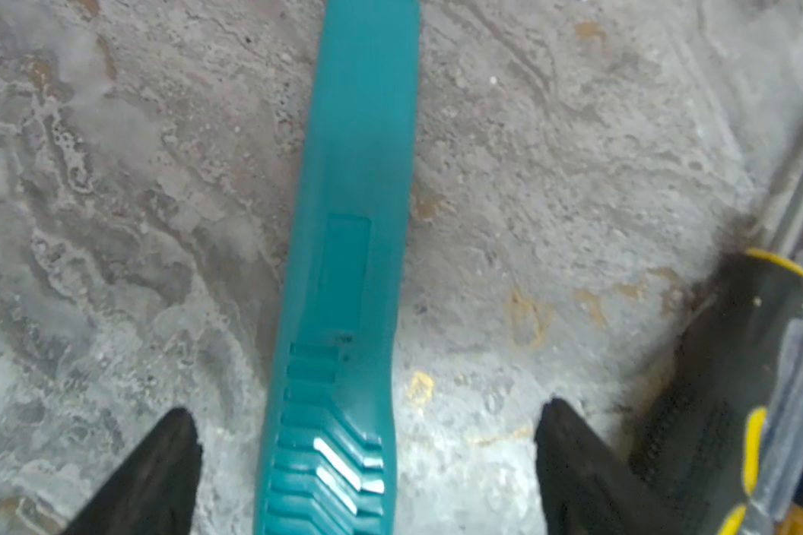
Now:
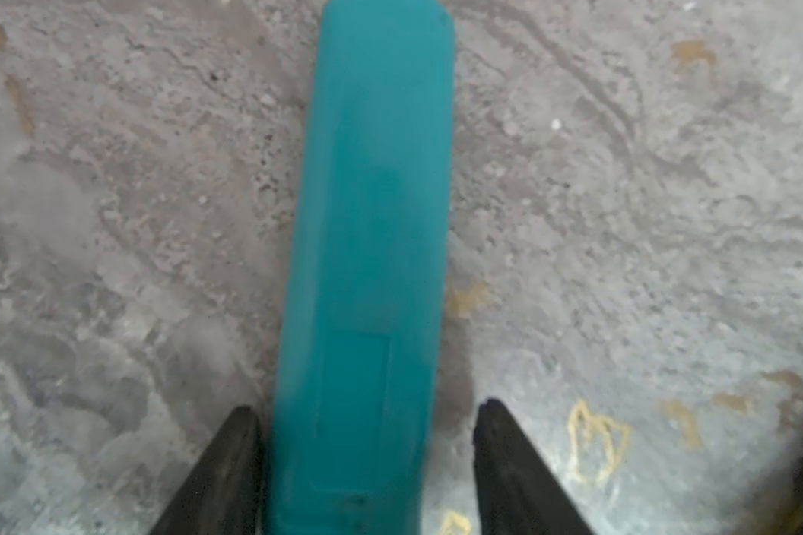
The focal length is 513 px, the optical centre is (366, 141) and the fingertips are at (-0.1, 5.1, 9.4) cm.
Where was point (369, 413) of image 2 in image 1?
[356, 275]
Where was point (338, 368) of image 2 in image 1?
[335, 241]
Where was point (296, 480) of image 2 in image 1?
[303, 322]
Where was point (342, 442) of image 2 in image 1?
[336, 295]
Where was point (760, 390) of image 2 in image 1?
[647, 282]
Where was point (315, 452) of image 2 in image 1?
[317, 302]
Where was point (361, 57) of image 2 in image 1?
[354, 27]
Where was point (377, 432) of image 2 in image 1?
[361, 289]
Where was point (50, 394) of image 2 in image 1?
[118, 274]
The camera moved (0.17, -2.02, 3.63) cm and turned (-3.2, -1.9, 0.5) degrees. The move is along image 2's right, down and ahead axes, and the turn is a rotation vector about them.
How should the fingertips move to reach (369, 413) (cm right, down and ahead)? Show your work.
Match in image 1: (356, 275)
Lens distortion: small
With the camera's turn undone = (356, 275) rotated by (3.2, 1.9, -0.5) degrees = (374, 245)
Parallax in y = 245 - 413 = -168 px
Pixels from centre = 245 - 141 = 104 px
Depth = (focal length * move down - pixels from centre * move ahead) / parallax = (513 * (-2.02) - 104 * 3.63) / (-168) = (-1036.26 - 377.52) / (-168) = -1413.78 / (-168) = 8.4 cm
Right of the camera ≈ 0.1 cm
Down from the camera ≈ 4.2 cm
Offset = (right, down, depth) - fingertips = (0.1, 4.2, 8.4) - (-0.1, 5.1, 9.4) = (0.2, -0.9, -1.0) cm
If I closed now, would that point be between the fingertips? maybe
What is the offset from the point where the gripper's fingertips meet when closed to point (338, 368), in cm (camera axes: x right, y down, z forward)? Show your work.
Match in image 1: (335, 241)
Lens distortion: small
With the camera's turn undone = (335, 241) rotated by (3.2, 1.9, -0.5) degrees = (353, 212)
Parallax in y = 212 - 368 = -156 px
Pixels from centre = 212 - 141 = 71 px
Depth = (focal length * move down - pixels from centre * move ahead) / parallax = (513 * (-2.02) - 71 * 3.63) / (-156) = (-1036.26 - 257.73) / (-156) = -1293.99 / (-156) = 8.3 cm
Right of the camera ≈ -0.4 cm
Down from the camera ≈ 3.4 cm
Offset = (right, down, depth) - fingertips = (-0.4, 3.4, 8.3) - (-0.1, 5.1, 9.4) = (-0.3, -1.7, -1.1) cm
If I closed now, would that point be between the fingertips? no
